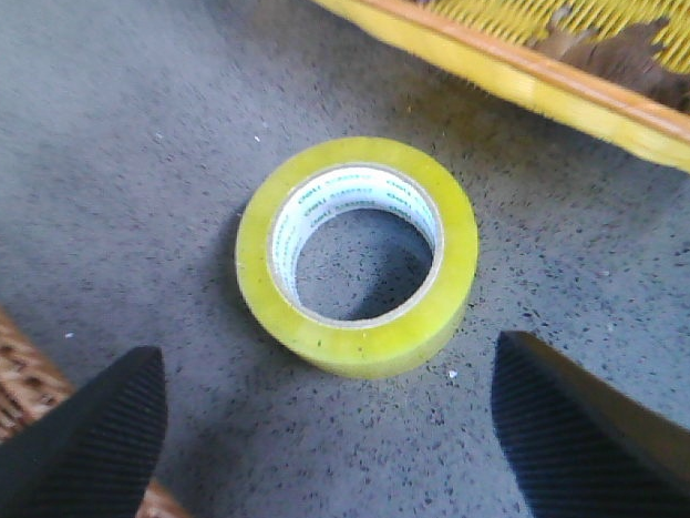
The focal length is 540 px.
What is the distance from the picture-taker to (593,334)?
0.853 ft

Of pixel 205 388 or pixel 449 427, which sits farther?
pixel 205 388

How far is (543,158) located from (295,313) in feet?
0.525

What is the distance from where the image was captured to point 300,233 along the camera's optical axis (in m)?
0.290

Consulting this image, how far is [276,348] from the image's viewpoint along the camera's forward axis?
28.7 cm

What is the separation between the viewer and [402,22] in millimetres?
299

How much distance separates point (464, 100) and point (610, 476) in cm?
27.4

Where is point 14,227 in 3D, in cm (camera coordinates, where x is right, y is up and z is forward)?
(-20.7, 2.0, 34.2)

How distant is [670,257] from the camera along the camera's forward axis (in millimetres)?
264

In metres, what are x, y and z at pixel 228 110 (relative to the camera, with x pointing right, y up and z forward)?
(-0.075, 0.096, 0.347)

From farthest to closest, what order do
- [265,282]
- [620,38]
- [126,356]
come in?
[620,38] > [265,282] > [126,356]

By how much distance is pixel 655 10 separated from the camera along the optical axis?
0.299m

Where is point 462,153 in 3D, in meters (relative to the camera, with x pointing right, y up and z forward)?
(0.066, 0.059, 0.304)

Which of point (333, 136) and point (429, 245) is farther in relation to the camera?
point (333, 136)

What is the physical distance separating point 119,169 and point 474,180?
22.1 centimetres

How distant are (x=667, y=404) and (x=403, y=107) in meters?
0.203

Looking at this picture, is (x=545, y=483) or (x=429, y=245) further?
(x=429, y=245)

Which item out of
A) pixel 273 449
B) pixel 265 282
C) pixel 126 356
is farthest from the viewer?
pixel 273 449

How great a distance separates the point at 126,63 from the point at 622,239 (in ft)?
1.093

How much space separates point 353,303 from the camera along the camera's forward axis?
288mm

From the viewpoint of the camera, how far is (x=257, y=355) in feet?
0.940

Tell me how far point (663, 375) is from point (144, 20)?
0.391 metres

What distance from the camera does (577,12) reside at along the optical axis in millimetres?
311
